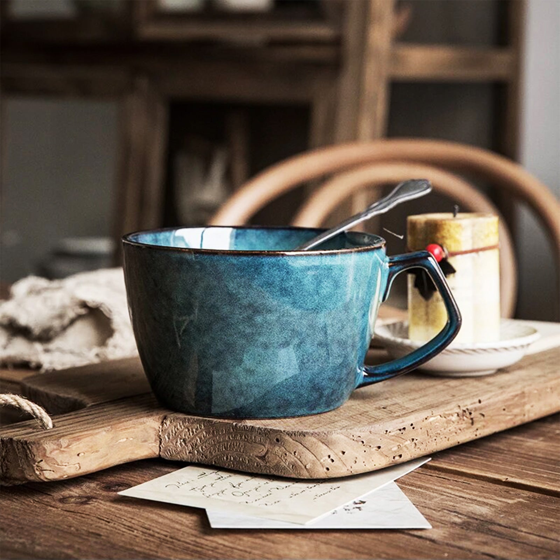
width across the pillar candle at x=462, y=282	5 cm
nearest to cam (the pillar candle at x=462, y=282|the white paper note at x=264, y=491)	the white paper note
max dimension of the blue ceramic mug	16 cm
